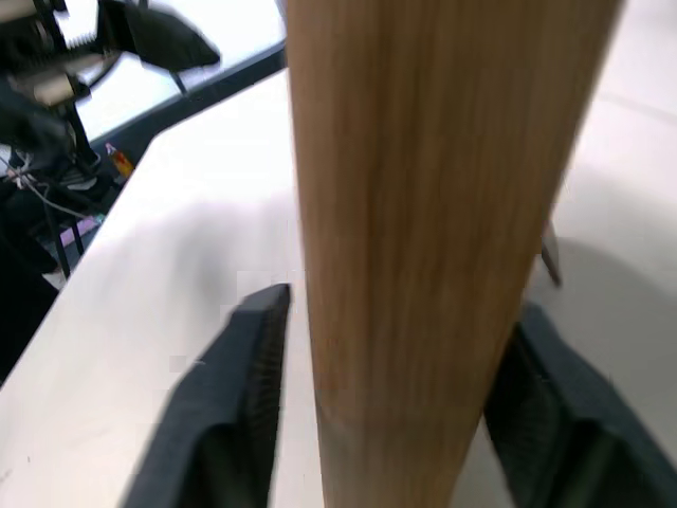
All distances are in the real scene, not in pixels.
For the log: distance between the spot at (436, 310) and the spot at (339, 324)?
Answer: ~15mm
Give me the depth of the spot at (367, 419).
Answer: ~70mm
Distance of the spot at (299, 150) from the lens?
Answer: ~55mm
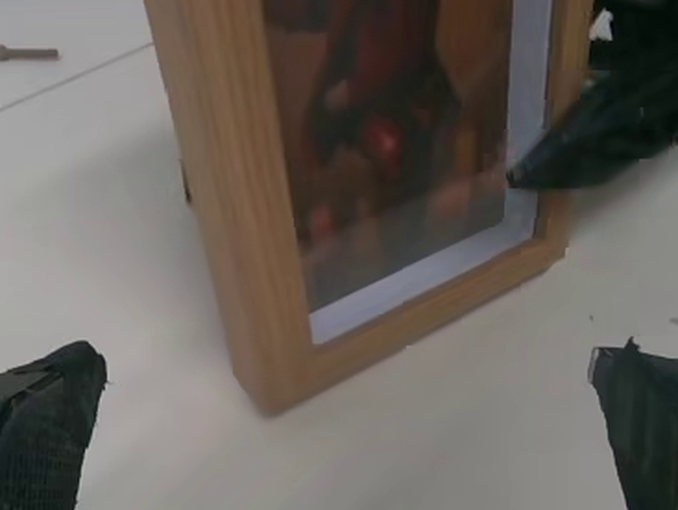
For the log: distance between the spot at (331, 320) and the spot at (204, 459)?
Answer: ~50mm
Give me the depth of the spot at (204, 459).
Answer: ~188mm
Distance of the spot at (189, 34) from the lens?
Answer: ~140mm
